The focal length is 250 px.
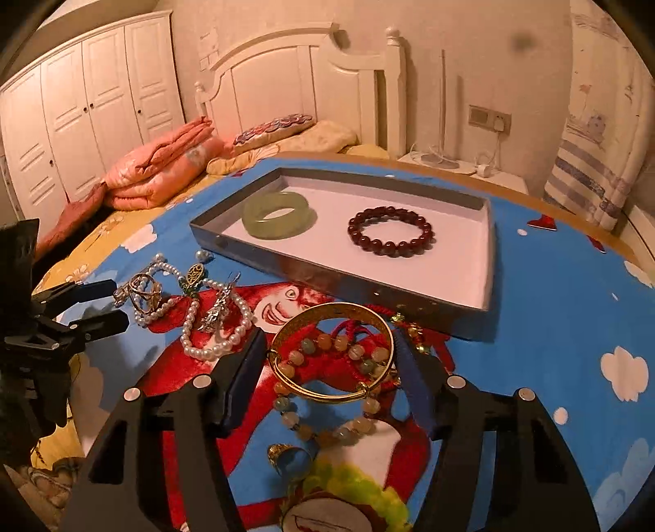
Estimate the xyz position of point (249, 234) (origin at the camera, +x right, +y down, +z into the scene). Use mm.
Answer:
(-89, -41, 271)

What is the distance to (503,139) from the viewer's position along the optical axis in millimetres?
711

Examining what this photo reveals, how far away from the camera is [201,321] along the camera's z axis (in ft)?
0.606

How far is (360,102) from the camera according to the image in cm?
92.6

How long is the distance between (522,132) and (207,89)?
2.006m

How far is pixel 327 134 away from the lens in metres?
0.948

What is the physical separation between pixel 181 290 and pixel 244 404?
183mm

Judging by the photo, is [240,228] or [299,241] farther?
[240,228]

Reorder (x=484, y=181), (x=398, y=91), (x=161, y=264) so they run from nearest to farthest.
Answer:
(x=161, y=264) → (x=484, y=181) → (x=398, y=91)

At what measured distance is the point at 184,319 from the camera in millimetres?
188

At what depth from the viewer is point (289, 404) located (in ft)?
0.426

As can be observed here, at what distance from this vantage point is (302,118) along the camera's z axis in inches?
37.14

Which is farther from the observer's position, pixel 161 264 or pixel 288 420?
pixel 161 264

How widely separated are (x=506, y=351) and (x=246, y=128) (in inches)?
67.43

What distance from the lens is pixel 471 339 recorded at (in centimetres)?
15.0

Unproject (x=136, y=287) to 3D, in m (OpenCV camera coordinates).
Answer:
(-0.217, 0.019, 0.223)

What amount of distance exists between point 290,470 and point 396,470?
0.056 metres

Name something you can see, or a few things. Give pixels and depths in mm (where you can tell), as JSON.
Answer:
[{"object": "tray", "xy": [254, 254], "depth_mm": 212}, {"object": "blue cloth", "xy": [553, 311]}, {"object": "jade bangle", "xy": [278, 215]}, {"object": "beaded bracelet", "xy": [328, 426]}, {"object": "red bead bracelet", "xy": [391, 231]}, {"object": "gold bangle", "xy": [332, 352]}]
